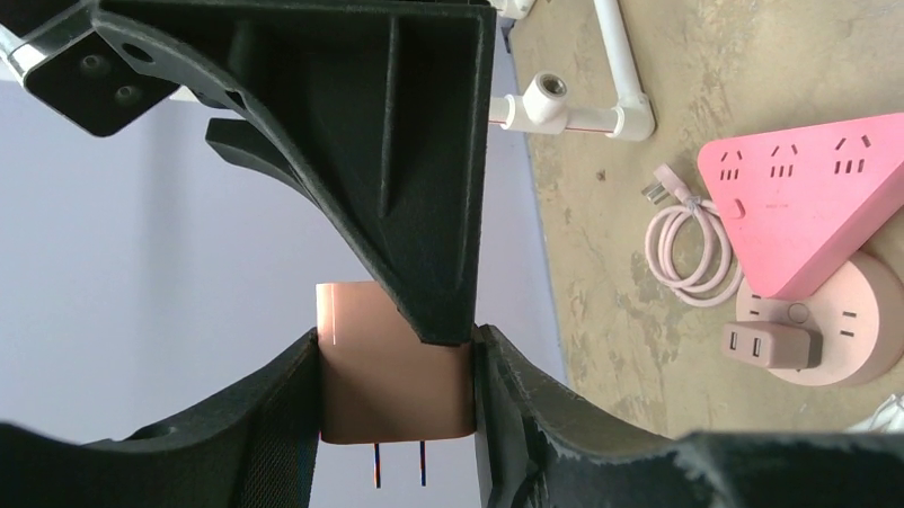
(1) Scanning this photo from bottom to top, which of the plug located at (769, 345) or the pink triangular power strip do you reach last?
Solution: the pink triangular power strip
(2) If a tool sits on the left side of the pink triangular power strip in the camera's view and pushes it sideways, will the pink triangular power strip move away from the gripper?
Solution: yes
(3) If you stood in front of the camera, facing it, which way, left or right, would you turn your head to look straight at the pink triangular power strip?
Solution: left
